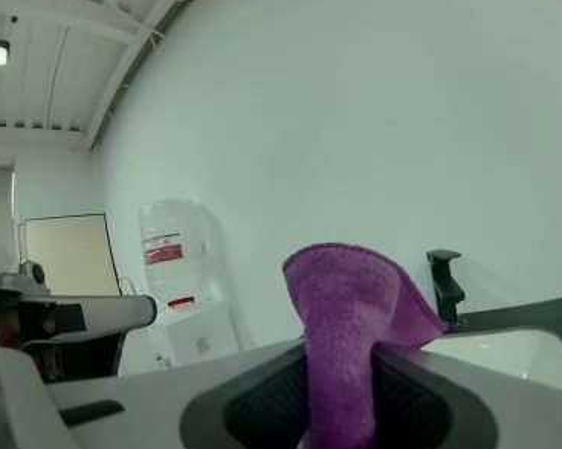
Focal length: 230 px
**Give the pixel coordinates of the cloth.**
(344, 310)

**How far apart are pixel (202, 304) and pixel (367, 306) in real space, point to point?**
1042 millimeters

